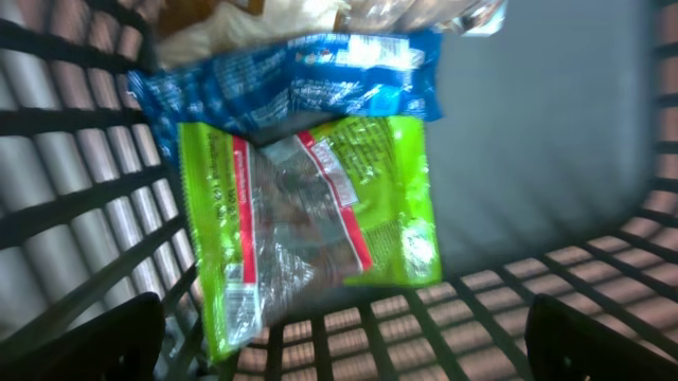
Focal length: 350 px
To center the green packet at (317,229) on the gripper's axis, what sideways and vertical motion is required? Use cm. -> left 1.4 cm, then down 4.6 cm
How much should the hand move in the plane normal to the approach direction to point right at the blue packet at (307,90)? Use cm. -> left 1.9 cm, then up 3.4 cm
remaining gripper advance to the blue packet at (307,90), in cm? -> 15.0 cm
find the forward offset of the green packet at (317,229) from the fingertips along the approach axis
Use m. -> 0.116 m
